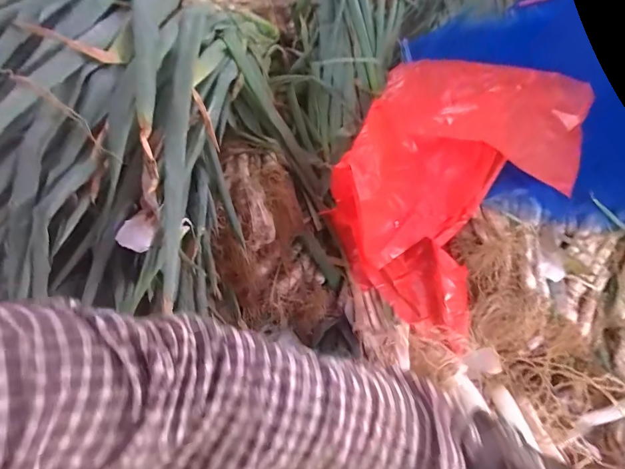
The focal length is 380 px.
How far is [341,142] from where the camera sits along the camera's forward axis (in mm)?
754

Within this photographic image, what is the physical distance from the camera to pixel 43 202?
0.41 m

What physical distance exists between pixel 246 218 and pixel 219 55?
295 millimetres

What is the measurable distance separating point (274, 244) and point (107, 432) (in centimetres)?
53.8

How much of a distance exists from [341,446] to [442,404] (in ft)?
0.23

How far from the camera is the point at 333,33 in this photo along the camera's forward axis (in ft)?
2.83

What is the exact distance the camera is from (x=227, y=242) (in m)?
0.61

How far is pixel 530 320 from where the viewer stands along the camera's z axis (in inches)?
25.47

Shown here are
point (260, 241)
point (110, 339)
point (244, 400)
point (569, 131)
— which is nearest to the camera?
point (110, 339)

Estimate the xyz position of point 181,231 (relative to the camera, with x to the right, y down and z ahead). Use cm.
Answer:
(-15.6, -0.4, 45.6)

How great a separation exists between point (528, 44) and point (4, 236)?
1070mm

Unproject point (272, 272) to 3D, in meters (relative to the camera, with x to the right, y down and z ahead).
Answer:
(-0.075, 0.071, 0.709)

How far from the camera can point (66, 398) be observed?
147mm

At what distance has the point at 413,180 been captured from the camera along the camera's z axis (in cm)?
73.5

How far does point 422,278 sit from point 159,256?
0.47m

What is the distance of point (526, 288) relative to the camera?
0.64m

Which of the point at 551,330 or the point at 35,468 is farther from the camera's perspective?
the point at 551,330

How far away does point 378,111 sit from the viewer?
697 mm

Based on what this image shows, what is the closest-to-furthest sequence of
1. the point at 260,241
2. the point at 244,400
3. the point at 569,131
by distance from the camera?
the point at 244,400
the point at 260,241
the point at 569,131

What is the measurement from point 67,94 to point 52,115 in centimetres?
6.4

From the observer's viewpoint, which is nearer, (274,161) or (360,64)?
(274,161)

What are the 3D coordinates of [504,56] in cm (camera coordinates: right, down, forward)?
(46.0, -42.8, 91.7)
